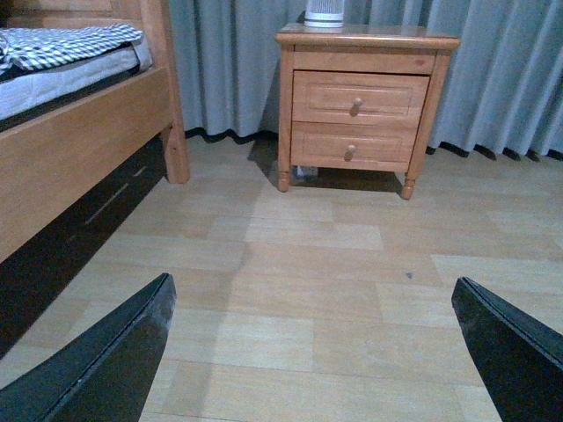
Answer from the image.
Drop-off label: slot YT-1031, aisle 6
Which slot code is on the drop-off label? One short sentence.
The slot code is YT-1031.

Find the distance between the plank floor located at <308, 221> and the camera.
About 103.9 centimetres.

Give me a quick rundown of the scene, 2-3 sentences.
It's a room with a pale wood floor that is mostly clear. A wooden-framed bed is on the left, and a two-drawer wooden cabinet stands at the back in front of blue-grey curtains. Two dark gripper fingers show at the lower left and right edges.

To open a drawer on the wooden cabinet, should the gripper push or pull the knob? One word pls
Pull

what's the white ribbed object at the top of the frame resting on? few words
On top of the wooden cabinet

